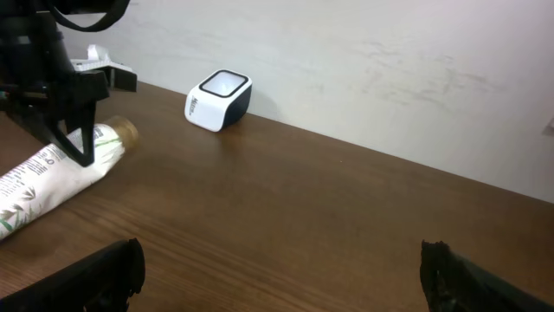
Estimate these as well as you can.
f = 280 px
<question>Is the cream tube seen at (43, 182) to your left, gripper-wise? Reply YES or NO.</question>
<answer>YES</answer>
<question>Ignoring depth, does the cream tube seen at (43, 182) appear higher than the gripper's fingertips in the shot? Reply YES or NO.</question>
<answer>YES</answer>
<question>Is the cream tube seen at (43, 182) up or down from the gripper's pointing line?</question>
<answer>down</answer>
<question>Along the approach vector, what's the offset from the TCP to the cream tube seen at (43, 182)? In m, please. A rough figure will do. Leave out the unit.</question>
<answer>0.17</answer>
